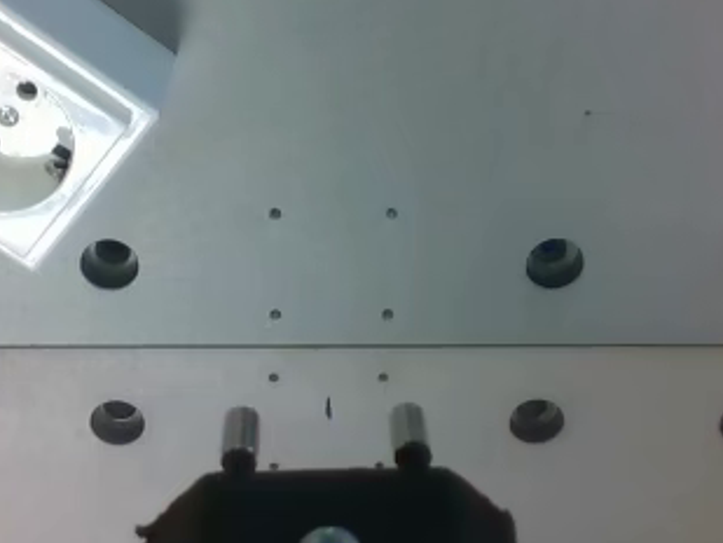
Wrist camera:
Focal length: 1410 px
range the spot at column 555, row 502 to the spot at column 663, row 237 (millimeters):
104
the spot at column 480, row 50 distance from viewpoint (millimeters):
415
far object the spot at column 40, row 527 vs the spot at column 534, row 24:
spot at column 40, row 527
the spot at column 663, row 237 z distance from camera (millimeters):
448
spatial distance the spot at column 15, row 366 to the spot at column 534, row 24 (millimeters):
194
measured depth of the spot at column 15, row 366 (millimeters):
459
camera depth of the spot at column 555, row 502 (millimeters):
497
